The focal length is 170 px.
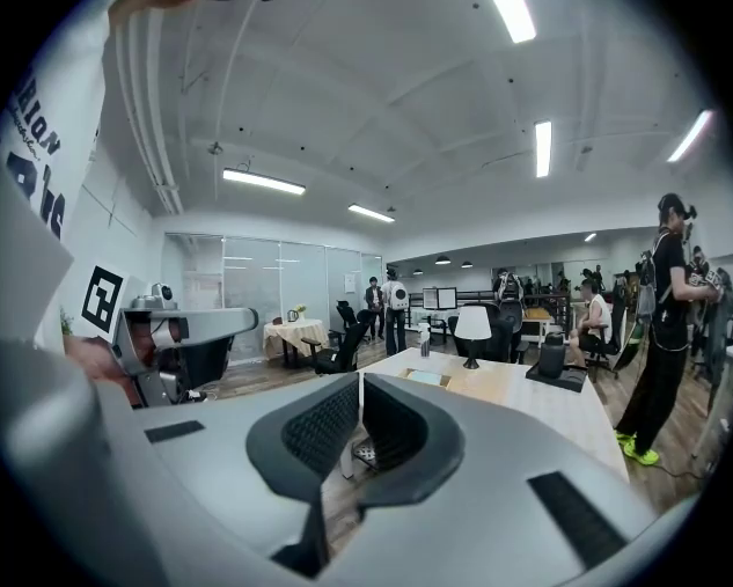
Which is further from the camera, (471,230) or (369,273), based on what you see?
(369,273)

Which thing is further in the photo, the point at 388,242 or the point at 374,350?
the point at 388,242

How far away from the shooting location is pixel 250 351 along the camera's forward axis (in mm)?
2878

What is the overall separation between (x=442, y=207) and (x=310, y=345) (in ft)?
14.168

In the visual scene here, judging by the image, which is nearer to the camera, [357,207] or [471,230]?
[357,207]

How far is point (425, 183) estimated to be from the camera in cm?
356.0

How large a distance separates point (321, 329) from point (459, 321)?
2.357 m

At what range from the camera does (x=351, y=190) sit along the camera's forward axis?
368.4 cm

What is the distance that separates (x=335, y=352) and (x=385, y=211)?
13.171 ft

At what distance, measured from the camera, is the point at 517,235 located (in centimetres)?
284.6

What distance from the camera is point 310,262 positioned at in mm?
3802

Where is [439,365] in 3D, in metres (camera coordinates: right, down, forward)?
(0.462, 0.456, 1.025)

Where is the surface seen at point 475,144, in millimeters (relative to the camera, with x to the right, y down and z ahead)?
(1950, -2639, 2234)

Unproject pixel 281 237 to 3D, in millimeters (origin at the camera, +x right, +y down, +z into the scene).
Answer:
(-1776, -1167, 3368)

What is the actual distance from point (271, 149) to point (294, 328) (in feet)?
9.815

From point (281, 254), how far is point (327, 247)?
1.130 meters

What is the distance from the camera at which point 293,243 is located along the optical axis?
11.590ft

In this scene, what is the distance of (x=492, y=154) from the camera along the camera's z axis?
2.370 m

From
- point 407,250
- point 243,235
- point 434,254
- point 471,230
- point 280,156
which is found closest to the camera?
point 280,156

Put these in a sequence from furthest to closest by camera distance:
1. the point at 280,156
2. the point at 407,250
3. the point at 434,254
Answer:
the point at 407,250
the point at 434,254
the point at 280,156

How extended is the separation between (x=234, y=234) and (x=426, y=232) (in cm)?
444.2

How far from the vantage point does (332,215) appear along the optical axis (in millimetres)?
4217

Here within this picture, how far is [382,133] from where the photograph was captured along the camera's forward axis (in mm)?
2239
